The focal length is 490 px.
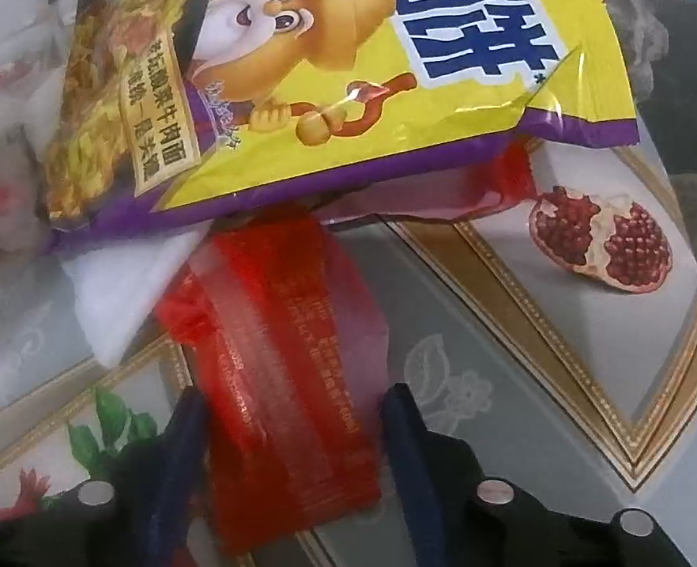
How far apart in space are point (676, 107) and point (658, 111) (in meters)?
0.043

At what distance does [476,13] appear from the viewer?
102mm

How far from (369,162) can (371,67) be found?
0.024 meters

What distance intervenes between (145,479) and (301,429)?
4.0cm

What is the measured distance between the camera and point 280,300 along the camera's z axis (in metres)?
0.114

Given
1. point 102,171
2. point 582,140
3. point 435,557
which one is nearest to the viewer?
point 435,557

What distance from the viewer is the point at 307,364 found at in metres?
0.109

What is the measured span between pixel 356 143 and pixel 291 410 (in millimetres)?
62

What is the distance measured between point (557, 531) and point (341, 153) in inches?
3.52

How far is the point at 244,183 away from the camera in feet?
0.380

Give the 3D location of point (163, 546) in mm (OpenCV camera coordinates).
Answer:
(-28, 41, 64)

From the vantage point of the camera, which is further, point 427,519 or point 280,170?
point 280,170

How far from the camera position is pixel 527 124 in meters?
0.098

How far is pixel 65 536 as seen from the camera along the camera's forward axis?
0.055 meters

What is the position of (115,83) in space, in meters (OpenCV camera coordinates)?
(-0.079, -0.070, 0.144)

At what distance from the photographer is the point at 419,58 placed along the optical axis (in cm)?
10.6

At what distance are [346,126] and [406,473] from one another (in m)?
0.076

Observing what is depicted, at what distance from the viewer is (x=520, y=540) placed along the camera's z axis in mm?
62

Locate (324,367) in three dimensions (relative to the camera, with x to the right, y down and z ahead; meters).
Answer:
(-0.005, 0.019, 0.110)

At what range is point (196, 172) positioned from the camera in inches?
4.74

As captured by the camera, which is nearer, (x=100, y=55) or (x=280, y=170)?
(x=280, y=170)

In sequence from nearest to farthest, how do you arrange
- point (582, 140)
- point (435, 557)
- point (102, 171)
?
point (435, 557) → point (582, 140) → point (102, 171)
